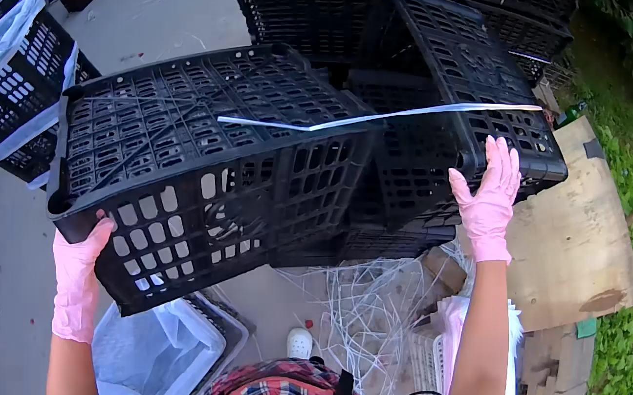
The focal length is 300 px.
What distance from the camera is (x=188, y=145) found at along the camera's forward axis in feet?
1.169

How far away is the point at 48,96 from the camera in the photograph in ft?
1.973

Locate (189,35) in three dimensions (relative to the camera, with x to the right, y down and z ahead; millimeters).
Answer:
(-842, -1193, 1782)

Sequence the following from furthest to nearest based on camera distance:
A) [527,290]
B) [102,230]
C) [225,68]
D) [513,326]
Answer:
[527,290] → [513,326] → [225,68] → [102,230]

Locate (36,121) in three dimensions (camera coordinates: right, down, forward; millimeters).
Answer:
(-902, -295, 645)

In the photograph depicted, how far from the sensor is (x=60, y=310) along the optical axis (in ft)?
0.778

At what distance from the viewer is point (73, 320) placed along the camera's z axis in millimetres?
239

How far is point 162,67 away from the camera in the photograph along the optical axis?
1.548ft

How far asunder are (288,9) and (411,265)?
3.698 ft

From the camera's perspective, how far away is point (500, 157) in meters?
0.373

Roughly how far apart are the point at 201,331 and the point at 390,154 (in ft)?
2.168

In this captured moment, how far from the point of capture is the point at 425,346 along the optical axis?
3.379 feet

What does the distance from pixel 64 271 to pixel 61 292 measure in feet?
0.089

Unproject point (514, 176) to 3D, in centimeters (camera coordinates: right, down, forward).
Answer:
(29.7, -4.0, 37.8)

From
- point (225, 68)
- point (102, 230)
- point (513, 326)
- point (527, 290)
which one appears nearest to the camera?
point (102, 230)

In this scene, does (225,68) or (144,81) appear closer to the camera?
(144,81)

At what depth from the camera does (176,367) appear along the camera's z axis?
87.1 cm

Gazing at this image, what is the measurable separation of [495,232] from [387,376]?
1.085 metres

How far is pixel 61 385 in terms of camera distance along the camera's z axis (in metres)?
0.194

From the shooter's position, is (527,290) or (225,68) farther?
(527,290)

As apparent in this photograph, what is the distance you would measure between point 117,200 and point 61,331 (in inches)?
7.02

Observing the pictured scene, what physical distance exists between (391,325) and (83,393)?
1217mm
